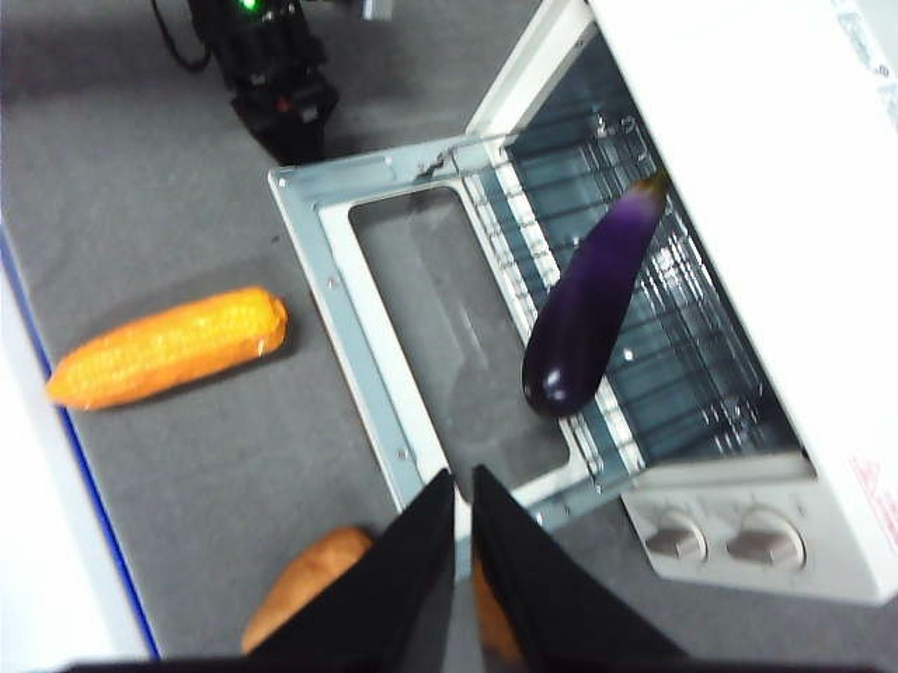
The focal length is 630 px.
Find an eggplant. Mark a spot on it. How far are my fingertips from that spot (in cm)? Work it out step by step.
Where the fingertips would meet: pixel (465, 486), depth ≈ 12.3 cm
Eggplant: pixel (590, 302), depth ≈ 38.1 cm
Forward = object depth - fingertip depth = 38.1 - 12.3 = 25.8 cm
Right of the fingertips ≈ 7.7 cm
Down from the fingertips ≈ -4.9 cm
Total distance = sqrt(forward^2 + right^2 + down^2) = sqrt(25.8^2 + 7.7^2 + (-4.9)^2) = 27.4 cm
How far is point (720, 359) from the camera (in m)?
0.458
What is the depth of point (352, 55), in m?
0.516
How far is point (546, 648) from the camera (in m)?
0.066
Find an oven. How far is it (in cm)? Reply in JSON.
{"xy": [758, 126], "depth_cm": 34.1}
